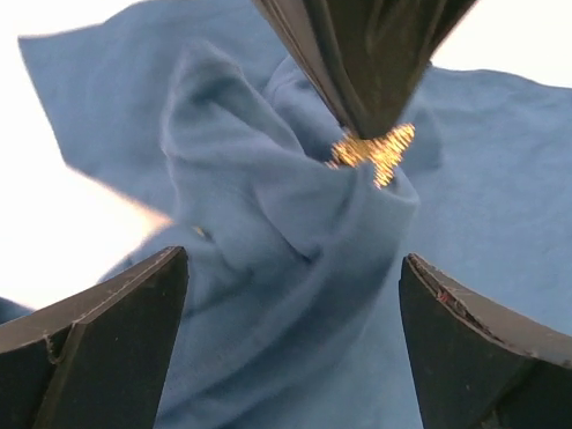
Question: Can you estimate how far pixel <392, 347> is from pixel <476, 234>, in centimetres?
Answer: About 9.1 cm

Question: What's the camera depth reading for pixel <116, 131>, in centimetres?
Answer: About 27.1 cm

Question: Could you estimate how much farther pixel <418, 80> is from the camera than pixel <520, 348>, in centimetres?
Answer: About 4.4 cm

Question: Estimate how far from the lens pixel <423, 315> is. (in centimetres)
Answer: About 11.5 cm

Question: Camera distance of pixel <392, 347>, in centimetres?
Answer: About 24.8 cm

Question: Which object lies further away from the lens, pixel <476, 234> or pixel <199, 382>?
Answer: Pixel <476, 234>

